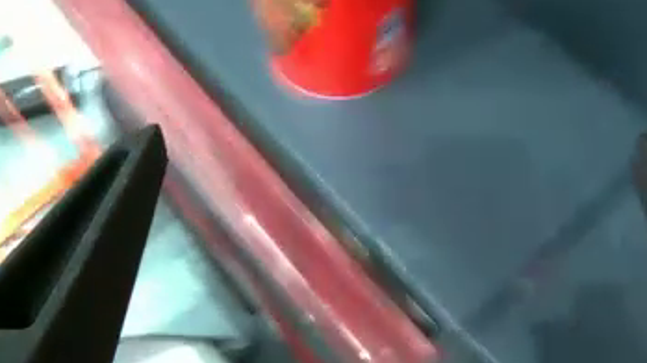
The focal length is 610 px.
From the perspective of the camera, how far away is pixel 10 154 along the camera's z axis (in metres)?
1.324

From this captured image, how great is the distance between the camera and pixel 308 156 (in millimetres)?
260

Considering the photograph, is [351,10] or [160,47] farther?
[160,47]

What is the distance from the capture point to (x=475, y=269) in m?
0.233

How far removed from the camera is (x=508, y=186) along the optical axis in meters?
0.245

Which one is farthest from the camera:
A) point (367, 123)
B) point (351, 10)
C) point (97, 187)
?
point (367, 123)

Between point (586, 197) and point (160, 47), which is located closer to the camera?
point (586, 197)

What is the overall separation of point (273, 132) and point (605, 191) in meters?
0.141

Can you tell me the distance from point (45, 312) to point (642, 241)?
21.9 centimetres

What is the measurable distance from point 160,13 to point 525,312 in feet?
0.702

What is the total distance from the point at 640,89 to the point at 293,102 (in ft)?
0.500

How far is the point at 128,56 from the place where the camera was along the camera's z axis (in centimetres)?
31.9

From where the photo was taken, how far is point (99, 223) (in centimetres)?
9.3

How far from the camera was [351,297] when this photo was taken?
9.95 inches

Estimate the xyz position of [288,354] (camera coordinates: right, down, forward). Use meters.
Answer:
(-0.060, 0.310, 1.098)

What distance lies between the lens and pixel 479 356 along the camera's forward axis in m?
0.221

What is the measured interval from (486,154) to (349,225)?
6.5 cm

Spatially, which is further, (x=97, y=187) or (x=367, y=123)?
(x=367, y=123)

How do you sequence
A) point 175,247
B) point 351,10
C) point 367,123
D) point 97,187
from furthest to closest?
point 175,247 > point 367,123 > point 351,10 > point 97,187

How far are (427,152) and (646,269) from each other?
0.096 m

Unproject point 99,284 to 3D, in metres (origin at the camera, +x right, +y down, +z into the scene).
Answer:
(-0.033, 0.015, 0.093)

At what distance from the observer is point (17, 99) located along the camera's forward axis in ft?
4.442

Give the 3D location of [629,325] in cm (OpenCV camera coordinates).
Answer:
(11.3, 5.3, 21.8)
